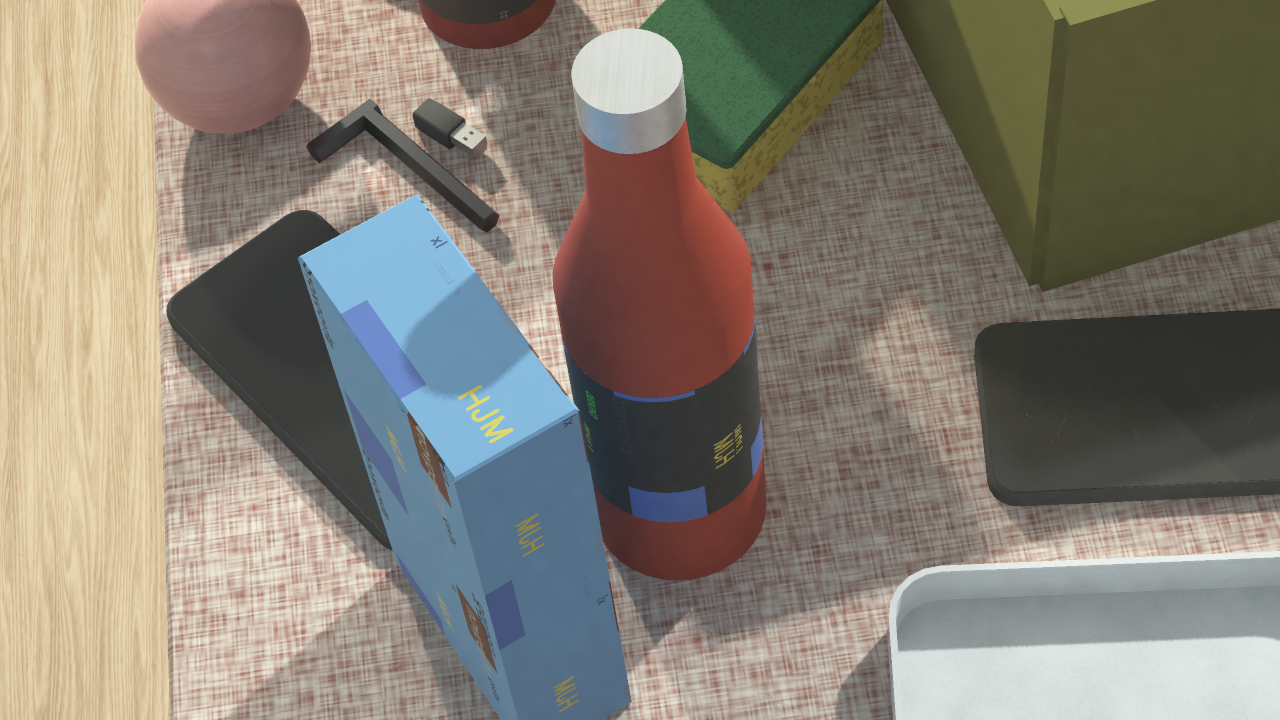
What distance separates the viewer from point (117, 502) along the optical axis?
1.91 meters

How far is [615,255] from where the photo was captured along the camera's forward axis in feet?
2.31

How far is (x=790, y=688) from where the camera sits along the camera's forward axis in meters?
0.81

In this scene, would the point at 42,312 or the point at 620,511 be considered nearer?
the point at 620,511

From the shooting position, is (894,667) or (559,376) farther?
(559,376)

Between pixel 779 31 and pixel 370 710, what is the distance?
29.9cm

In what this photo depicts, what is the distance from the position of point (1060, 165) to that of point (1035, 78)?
0.116ft

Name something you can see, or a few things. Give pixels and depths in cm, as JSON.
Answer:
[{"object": "ball", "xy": [223, 60], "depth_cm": 91.2}, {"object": "hex key", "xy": [408, 155], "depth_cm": 94.0}]

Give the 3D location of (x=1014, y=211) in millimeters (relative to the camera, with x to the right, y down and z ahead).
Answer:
(134, -53, 884)

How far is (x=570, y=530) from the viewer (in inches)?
27.89

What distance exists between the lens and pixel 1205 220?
2.910 feet

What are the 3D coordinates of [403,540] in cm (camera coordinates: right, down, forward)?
(-7.7, 5.9, 80.4)

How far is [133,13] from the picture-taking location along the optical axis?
2.19 meters

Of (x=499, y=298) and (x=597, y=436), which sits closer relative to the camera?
(x=597, y=436)

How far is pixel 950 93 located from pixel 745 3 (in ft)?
0.28

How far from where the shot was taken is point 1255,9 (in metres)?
0.80

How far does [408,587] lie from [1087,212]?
0.883ft

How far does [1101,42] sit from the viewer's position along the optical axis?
78.4 cm
